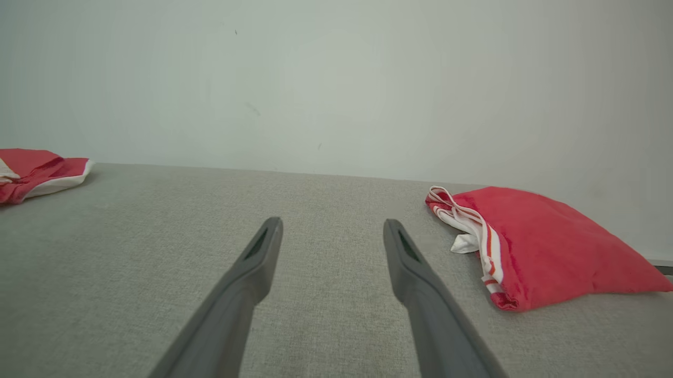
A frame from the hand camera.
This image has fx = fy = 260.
Work out which of the point at (x=604, y=53) and the point at (x=102, y=255) is closer to the camera.
(A) the point at (x=102, y=255)
(B) the point at (x=604, y=53)
Answer: A
From the point at (x=312, y=21), how far is the point at (x=102, y=255)?
(A) 1.11 meters
(B) 0.53 meters
(C) 0.25 meters
(D) 0.12 meters
Answer: B
Tell me: the point at (x=584, y=289) or the point at (x=312, y=21), which is nearer the camera?
(A) the point at (x=312, y=21)
(B) the point at (x=584, y=289)
Answer: B
Does the camera see the point at (x=55, y=47) from a shorter distance than the point at (x=333, y=350)?
(A) Yes
(B) No
Answer: B
Is the point at (x=316, y=119) more distant from the camera than 0.78 meters?
(A) No
(B) Yes
Answer: A
